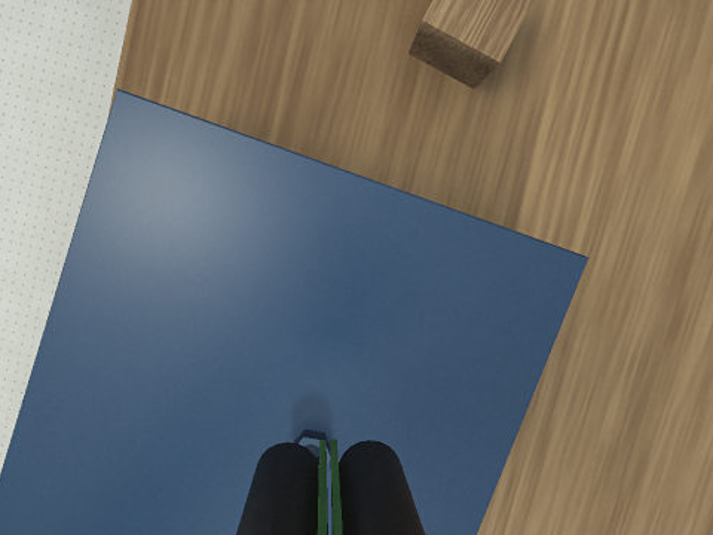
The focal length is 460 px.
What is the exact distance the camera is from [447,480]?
0.174 m

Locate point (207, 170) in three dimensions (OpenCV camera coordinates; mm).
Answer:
(-52, -34, 160)

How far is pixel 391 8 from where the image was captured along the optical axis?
0.223 metres

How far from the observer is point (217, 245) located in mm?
162

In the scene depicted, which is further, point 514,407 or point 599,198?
point 599,198

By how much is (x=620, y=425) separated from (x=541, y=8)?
0.691 ft

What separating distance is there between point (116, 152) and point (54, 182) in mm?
1195

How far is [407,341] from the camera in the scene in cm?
16.8

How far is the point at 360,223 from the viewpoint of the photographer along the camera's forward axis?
0.538 ft

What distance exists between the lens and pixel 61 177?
44.34 inches

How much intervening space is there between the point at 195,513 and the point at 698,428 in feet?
0.813

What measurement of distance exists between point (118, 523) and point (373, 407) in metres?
0.105

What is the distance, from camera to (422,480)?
0.568 feet

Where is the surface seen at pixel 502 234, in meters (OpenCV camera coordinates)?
(0.051, -0.012, 0.167)

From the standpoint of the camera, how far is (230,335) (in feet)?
0.541
